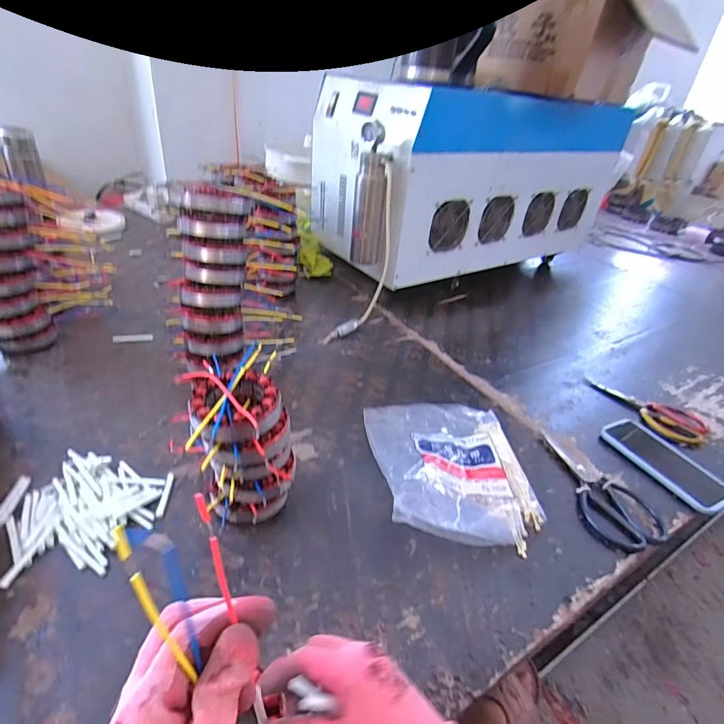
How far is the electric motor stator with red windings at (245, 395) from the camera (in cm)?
43.0
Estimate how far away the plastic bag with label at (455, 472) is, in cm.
57.5
